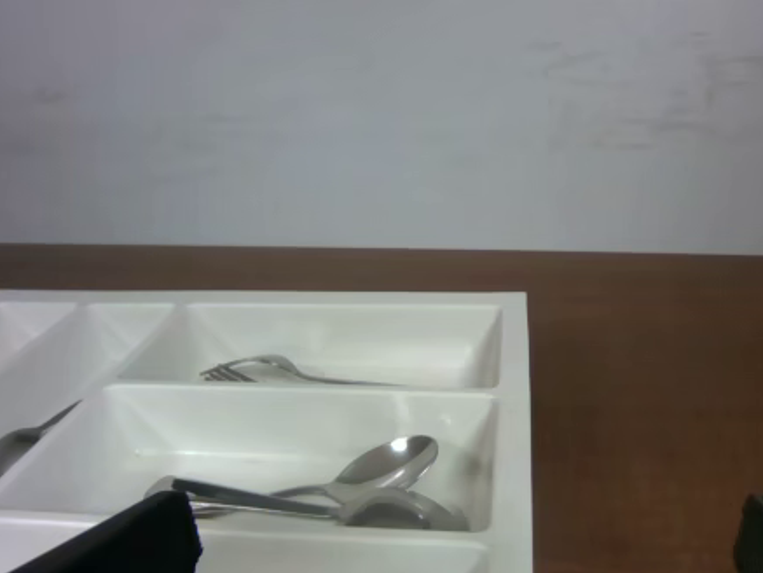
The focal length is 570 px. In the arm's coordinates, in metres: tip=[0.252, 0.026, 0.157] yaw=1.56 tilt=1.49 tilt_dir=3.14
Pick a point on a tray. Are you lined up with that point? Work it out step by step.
Tray: pixel (39, 350)
Going straight down, the gripper lands: below the image
Offset right in the image ~ -0.304 m
Offset up in the image ~ 0.264 m
Image right, in the arm's axes = (cos(yaw), sin(yaw)) = (cos(1.56), sin(1.56)) = (0.011, 1.000)
Image up, in the arm's axes = (-sin(yaw), cos(yaw)) = (-1.000, 0.011)
Move = offset right * image right + offset up * image up = -0.304 * (0.011, 1.000) + 0.264 * (-1.000, 0.011) = (-0.267, -0.301) m
Goal = tip + move = (0.252, 0.026) + (-0.267, -0.301) = (-0.015, -0.275) m
Distance to move = sqrt((-0.267)**2 + (-0.301)**2) = 0.402 m
Lined up (within 0.02 m)? 0.402 >= 0.02, so no
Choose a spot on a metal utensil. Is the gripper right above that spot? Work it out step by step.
Metal utensil: pixel (20, 435)
Going straight down, the gripper lands: below the image
Offset right in the image ~ -0.286 m
Offset up in the image ~ 0.204 m
Image right, in the arm's axes = (cos(yaw), sin(yaw)) = (cos(1.56), sin(1.56)) = (0.011, 1.000)
Image up, in the arm's axes = (-sin(yaw), cos(yaw)) = (-1.000, 0.011)
Move = offset right * image right + offset up * image up = -0.286 * (0.011, 1.000) + 0.204 * (-1.000, 0.011) = (-0.207, -0.284) m
Goal = tip + move = (0.252, 0.026) + (-0.207, -0.284) = (0.045, -0.258) m
Distance to move = sqrt((-0.207)**2 + (-0.284)**2) = 0.351 m
Lined up (within 0.02 m)? 0.351 >= 0.02, so no
